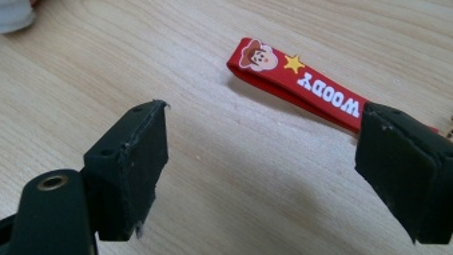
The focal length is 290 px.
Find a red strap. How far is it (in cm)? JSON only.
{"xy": [274, 71], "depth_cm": 13.4}
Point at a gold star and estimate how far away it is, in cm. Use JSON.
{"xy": [293, 66], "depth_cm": 13.7}
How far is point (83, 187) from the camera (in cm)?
6.5
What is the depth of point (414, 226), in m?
0.074
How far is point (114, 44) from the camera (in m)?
0.157
